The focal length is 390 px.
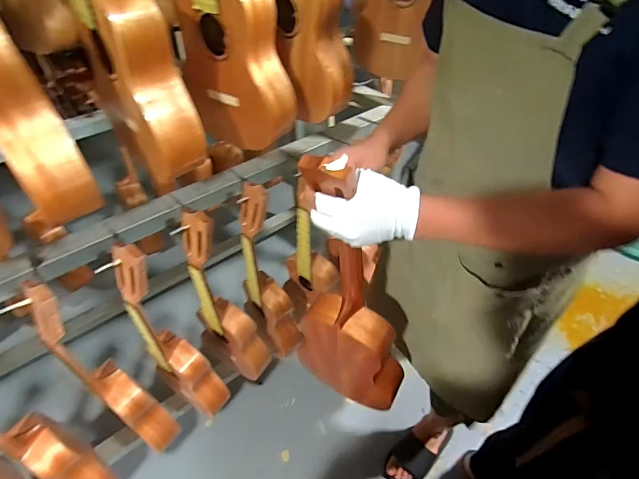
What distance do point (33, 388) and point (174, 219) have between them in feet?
3.480

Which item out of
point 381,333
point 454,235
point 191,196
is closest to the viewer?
point 454,235

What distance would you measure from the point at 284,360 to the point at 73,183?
109.0 cm

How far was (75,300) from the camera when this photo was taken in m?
1.622

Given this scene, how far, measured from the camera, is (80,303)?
5.364 ft

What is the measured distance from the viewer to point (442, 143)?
23.48 inches

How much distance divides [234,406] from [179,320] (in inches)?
17.63

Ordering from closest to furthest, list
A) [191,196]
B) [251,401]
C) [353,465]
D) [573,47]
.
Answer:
[573,47], [191,196], [353,465], [251,401]

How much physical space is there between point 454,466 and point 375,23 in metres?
1.228

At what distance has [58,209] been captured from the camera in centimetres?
49.1

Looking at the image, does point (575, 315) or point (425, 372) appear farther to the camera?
point (575, 315)

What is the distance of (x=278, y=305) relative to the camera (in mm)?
1005

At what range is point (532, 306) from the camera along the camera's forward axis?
645mm

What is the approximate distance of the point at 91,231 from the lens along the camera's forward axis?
0.783 m

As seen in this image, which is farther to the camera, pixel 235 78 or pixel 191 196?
pixel 191 196

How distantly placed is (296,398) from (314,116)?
3.178 ft

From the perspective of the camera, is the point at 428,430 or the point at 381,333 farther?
the point at 428,430

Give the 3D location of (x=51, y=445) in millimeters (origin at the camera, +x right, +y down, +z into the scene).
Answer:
(-533, 411, 775)

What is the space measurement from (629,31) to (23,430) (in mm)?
1136

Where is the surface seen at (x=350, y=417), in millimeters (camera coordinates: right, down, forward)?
(98, 564, 1235)

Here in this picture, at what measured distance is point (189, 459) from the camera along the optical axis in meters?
1.214

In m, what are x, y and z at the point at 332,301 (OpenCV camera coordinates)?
(0.023, 0.114, 0.719)

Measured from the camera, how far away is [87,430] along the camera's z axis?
4.273 ft
